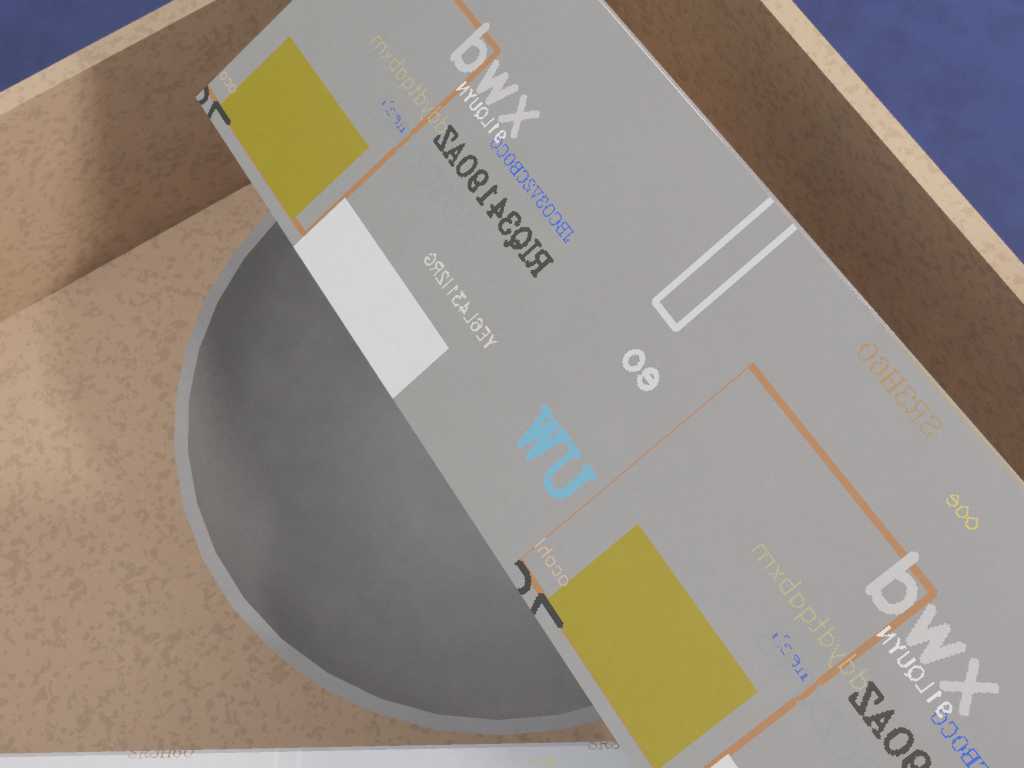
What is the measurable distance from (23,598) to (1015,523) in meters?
0.250

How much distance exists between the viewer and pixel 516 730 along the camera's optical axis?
29.7cm

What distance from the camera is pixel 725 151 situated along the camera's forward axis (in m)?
0.233

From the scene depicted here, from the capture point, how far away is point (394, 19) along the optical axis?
0.874ft

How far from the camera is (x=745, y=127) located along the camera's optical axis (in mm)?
377

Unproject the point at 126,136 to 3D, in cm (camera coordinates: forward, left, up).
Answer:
(36.3, 9.3, 6.0)

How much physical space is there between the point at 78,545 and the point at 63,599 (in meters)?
0.014

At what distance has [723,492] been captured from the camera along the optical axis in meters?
0.221

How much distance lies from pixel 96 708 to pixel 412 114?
0.174m

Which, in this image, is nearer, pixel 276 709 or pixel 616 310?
pixel 616 310

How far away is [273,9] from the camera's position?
0.355 m

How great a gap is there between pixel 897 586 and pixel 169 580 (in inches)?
8.21

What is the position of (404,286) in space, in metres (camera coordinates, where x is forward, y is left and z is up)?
(0.254, 0.018, 0.016)

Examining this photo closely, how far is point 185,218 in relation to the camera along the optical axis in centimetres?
40.3

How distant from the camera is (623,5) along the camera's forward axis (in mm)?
408

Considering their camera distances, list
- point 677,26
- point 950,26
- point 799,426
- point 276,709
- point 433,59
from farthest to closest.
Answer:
1. point 950,26
2. point 677,26
3. point 276,709
4. point 433,59
5. point 799,426

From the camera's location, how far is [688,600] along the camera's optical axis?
0.220 meters

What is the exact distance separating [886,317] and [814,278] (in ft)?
0.484

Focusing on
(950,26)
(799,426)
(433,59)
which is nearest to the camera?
(799,426)

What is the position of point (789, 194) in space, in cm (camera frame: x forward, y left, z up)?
(37.5, -6.9, 4.7)

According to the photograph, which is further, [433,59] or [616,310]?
[433,59]

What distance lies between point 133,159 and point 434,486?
11.0cm

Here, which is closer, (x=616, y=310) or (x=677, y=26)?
(x=616, y=310)
